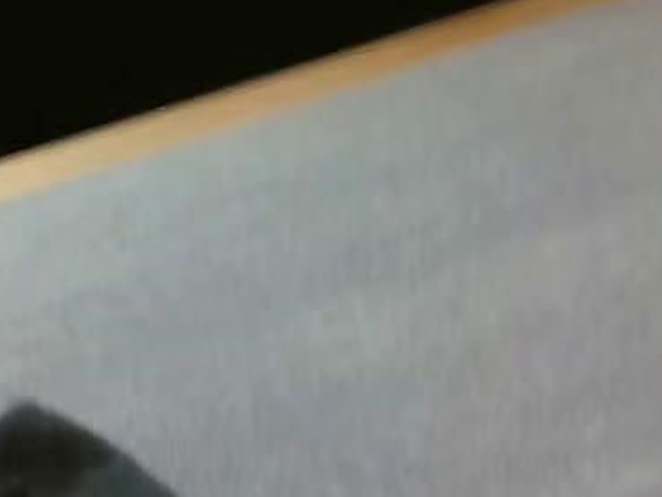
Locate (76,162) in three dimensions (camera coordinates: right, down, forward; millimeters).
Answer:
(-187, -63, 800)

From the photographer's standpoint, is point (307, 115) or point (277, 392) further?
point (307, 115)

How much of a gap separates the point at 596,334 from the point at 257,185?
265 millimetres

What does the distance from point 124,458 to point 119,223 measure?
277 millimetres

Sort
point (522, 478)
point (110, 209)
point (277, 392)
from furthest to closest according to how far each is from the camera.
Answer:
point (110, 209), point (277, 392), point (522, 478)

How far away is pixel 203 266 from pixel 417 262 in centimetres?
13.3

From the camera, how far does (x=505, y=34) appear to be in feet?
2.764

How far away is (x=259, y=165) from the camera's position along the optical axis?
0.754m

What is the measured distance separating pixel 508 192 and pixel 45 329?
0.294m

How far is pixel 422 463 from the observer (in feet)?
1.706

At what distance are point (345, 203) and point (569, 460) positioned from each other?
25.3cm

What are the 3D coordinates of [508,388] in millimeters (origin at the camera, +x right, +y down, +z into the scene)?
(89, 70, 550)

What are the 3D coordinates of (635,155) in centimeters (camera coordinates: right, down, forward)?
(19.0, -5.8, 68.9)

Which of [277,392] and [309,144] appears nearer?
[277,392]

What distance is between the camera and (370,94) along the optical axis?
0.805m

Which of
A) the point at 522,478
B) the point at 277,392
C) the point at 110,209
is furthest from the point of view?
the point at 110,209

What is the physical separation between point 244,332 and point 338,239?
93mm

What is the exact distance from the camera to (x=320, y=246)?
670 millimetres

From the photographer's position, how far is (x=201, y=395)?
58.2cm

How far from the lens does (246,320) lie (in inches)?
24.66

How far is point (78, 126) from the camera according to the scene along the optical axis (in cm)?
115.1

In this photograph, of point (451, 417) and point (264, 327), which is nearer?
point (451, 417)

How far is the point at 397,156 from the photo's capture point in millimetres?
733
